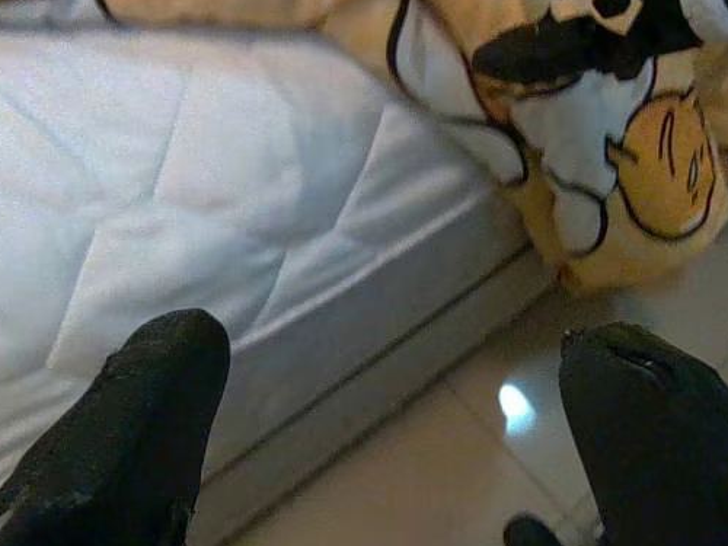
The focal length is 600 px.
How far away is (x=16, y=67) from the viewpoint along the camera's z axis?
334 millimetres

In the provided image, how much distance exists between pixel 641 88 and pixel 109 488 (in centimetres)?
44.5

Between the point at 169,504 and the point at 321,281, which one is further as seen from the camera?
the point at 321,281

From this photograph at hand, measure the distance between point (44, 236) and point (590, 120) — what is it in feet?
1.063

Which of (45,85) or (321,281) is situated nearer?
(45,85)

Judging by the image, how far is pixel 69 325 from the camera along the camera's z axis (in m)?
0.312

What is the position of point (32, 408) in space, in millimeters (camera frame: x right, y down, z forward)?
(-179, 73, 314)

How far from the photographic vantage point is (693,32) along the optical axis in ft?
0.802

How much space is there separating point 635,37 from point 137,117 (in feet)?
0.823

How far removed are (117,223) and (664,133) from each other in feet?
1.240

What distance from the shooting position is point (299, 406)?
53.4cm

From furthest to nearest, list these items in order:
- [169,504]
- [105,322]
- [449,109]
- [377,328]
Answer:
[377,328]
[449,109]
[105,322]
[169,504]

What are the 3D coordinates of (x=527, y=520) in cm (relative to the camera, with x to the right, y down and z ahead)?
(21.0, 31.9, 76.2)

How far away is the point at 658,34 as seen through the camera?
0.254 m

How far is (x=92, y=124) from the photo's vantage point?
1.072ft

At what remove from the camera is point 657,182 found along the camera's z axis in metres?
0.446

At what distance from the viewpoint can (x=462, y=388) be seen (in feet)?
2.793

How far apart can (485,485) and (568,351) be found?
745 millimetres

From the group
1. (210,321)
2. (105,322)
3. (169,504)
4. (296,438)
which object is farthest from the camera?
(296,438)

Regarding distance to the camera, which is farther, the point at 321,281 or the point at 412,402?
the point at 412,402

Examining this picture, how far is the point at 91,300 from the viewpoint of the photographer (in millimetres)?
316

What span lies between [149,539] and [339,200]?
0.323 metres

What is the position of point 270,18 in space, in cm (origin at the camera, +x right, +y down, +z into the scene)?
(-5.3, -14.3, 34.2)
